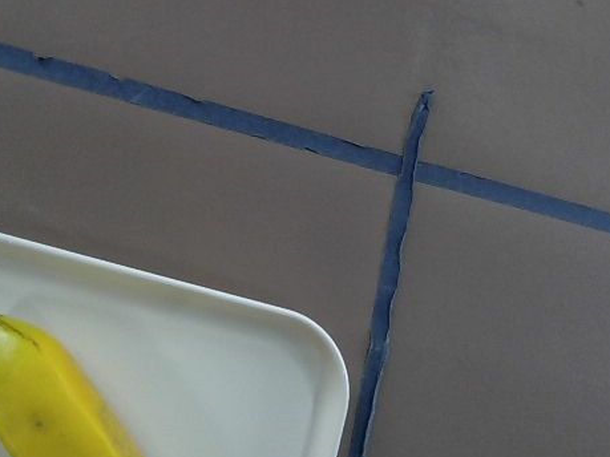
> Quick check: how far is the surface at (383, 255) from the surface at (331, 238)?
approx 26 mm
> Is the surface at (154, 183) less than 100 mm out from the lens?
no
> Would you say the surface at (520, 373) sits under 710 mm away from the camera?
yes
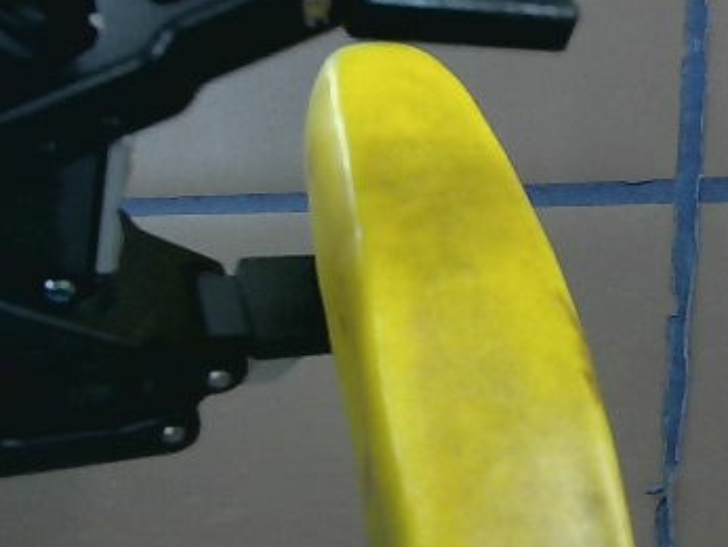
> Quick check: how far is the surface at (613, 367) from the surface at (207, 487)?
approx 190 mm
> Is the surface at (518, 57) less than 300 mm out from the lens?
no
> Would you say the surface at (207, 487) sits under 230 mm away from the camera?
no
